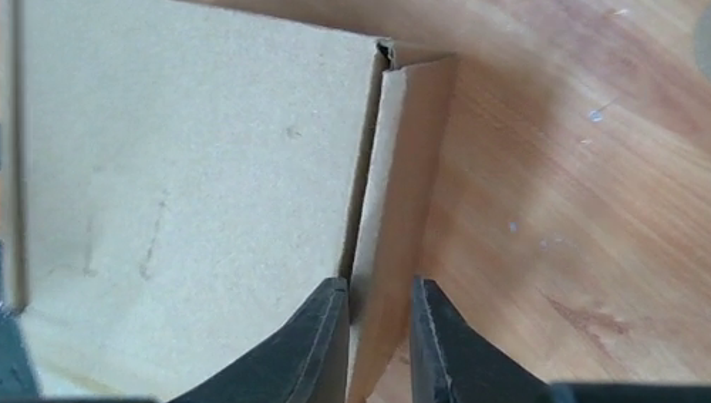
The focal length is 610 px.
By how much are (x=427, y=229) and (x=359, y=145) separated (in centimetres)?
7.0

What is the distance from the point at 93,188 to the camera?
0.172 metres

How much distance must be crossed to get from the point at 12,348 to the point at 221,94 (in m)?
0.297

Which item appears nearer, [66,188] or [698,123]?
[698,123]

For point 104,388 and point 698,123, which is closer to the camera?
point 698,123

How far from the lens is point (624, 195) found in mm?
164

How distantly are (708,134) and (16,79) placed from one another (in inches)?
7.34

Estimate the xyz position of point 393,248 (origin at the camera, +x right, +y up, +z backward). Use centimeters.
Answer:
(1.0, -1.3, -16.4)

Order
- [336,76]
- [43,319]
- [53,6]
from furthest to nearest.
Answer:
[43,319], [53,6], [336,76]

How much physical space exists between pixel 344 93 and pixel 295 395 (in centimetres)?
7.7

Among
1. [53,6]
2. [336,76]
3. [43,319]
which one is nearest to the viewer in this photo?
[336,76]

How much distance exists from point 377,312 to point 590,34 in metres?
0.094

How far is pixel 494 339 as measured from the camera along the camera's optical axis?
195 mm

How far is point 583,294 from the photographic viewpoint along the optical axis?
6.91 inches

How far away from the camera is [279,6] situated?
0.708ft

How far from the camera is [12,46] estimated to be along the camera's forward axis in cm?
17.1

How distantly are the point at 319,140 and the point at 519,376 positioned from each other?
7.5cm

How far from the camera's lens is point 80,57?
166mm

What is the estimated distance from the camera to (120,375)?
181 millimetres

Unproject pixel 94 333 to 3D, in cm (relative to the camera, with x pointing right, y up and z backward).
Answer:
(-7.7, -3.9, -18.2)

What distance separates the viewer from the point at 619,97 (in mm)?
160

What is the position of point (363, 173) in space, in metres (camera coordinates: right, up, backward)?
(0.002, 0.006, -0.140)
